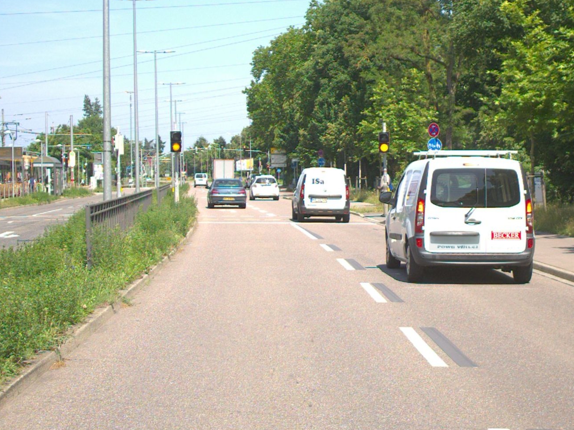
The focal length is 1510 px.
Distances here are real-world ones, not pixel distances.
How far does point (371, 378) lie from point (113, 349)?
8.85 feet

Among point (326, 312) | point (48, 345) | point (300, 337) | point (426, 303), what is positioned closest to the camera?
point (48, 345)

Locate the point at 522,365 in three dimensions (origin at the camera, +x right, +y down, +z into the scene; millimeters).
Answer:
(1921, 1220, 12348)

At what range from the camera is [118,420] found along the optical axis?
941 centimetres

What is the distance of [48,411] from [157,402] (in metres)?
0.79

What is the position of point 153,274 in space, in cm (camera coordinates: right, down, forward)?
(-180, 80, 2040)

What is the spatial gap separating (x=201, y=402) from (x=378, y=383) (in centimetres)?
154

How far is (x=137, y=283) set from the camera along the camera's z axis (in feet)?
60.3

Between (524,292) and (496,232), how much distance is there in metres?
1.12

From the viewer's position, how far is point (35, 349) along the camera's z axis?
10.9 meters

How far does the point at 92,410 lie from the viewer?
32.1 ft

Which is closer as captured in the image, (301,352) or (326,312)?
(301,352)

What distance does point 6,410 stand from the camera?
9.41 meters

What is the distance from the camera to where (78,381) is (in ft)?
36.2

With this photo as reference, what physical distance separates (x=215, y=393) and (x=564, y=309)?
25.4 feet

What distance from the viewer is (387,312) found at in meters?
16.7

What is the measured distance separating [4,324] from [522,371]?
13.3 ft

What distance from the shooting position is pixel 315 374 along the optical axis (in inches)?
458

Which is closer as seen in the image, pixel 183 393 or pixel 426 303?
pixel 183 393

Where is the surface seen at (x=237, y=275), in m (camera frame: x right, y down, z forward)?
(-0.73, 0.90, 22.43)

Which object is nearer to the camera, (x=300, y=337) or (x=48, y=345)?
(x=48, y=345)

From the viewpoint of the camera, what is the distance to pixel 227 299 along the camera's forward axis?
59.9 feet

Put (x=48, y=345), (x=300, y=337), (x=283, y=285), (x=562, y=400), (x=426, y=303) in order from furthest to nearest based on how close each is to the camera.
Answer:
(x=283, y=285) > (x=426, y=303) > (x=300, y=337) > (x=48, y=345) > (x=562, y=400)
